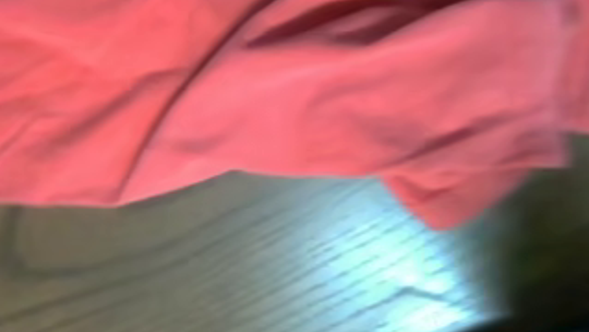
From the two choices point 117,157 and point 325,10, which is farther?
point 117,157

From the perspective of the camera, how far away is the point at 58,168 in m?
0.334

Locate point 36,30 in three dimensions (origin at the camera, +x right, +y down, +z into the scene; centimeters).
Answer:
(-13.5, -7.1, 31.7)

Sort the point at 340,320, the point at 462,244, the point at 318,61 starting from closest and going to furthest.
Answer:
1. the point at 318,61
2. the point at 462,244
3. the point at 340,320

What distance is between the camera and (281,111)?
28.5 cm

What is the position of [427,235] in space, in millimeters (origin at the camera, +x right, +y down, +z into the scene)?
(67, 35, 297)

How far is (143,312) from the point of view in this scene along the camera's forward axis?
34.8 centimetres

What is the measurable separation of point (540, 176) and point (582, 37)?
0.064 metres

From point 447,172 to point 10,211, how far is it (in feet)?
0.826

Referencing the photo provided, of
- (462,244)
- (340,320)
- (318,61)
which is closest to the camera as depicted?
(318,61)

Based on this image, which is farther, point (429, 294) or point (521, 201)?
point (429, 294)

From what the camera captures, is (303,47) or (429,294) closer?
(303,47)

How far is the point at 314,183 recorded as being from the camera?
0.998 feet

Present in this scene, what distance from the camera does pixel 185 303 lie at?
13.36 inches

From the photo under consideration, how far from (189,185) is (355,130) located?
9.9 centimetres

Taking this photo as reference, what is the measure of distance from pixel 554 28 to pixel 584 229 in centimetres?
9.6

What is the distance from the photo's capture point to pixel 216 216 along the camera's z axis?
1.055ft

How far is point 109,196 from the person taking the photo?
331mm

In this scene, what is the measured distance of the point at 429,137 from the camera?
0.863 ft

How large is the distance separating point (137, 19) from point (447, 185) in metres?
0.172

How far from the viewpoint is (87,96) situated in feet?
1.050

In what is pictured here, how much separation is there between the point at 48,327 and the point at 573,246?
303mm

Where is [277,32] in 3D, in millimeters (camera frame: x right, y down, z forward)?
(-7, -62, 283)
